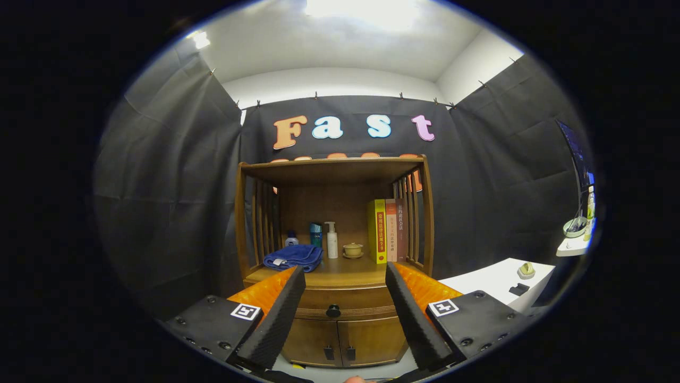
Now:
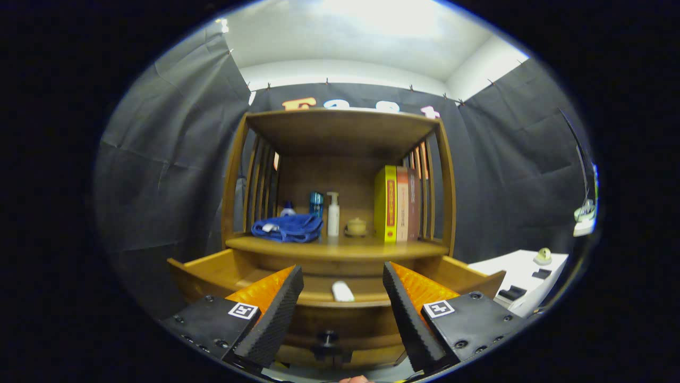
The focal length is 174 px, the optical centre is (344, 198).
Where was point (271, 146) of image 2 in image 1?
[268, 183]
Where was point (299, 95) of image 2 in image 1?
[290, 113]
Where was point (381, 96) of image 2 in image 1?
[371, 108]
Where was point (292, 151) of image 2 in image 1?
[289, 184]
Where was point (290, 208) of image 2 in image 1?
[293, 237]
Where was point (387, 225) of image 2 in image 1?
[378, 251]
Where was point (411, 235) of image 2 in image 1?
[400, 257]
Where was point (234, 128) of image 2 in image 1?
[230, 153]
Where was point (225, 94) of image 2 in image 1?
[215, 119]
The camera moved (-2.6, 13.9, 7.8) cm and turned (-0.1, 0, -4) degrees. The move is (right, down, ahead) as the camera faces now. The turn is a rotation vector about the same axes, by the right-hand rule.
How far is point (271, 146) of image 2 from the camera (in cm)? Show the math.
Same point in image 1: (268, 183)
Lens distortion: too large to triangulate
Depth by eye: about 62.1 cm
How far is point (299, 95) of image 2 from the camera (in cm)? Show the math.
Same point in image 1: (290, 113)
Lens distortion: too large to triangulate
Depth by eye: about 124.6 cm
